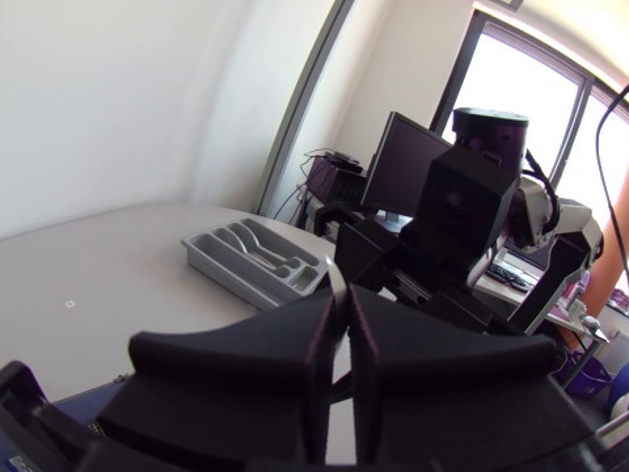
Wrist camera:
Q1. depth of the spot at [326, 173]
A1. about 1463 millimeters

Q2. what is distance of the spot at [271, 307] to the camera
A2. about 575 millimeters

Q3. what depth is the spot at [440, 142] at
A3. about 1372 millimeters

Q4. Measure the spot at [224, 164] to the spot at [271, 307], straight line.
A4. about 759 millimeters

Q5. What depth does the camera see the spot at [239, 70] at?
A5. about 912 millimeters

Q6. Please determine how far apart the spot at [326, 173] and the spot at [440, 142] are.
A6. about 615 millimeters

